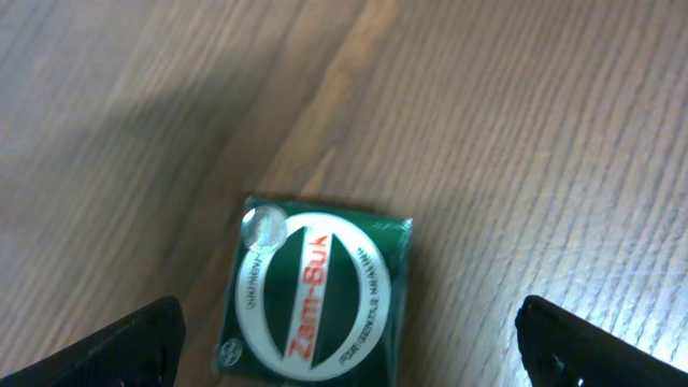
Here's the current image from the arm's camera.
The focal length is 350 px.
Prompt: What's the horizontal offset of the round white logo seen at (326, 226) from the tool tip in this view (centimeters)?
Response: left 0.6 centimetres

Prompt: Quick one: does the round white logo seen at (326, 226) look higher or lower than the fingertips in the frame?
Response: higher

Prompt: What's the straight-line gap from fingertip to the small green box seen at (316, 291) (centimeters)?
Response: about 2.8 centimetres

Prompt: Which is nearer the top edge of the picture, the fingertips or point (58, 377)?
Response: the fingertips

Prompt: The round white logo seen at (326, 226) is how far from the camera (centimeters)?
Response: about 12.5 centimetres

